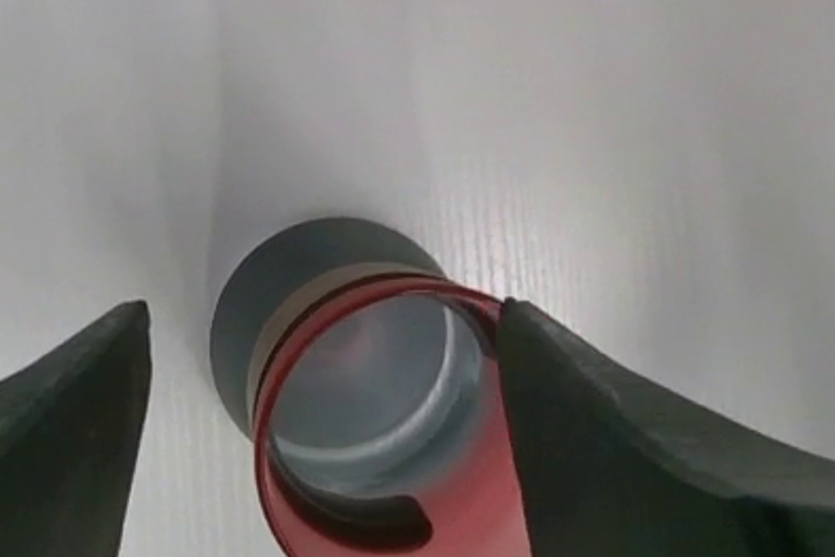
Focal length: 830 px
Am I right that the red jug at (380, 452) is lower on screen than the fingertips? Yes.
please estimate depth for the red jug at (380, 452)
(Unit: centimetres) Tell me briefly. The red jug at (380, 452) sits about 30.4 centimeters away.
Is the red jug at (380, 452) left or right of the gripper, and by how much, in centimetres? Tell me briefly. Looks like 1.9 centimeters to the right.
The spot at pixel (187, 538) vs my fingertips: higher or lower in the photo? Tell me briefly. In the photo, the spot at pixel (187, 538) appears lower than the fingertips.
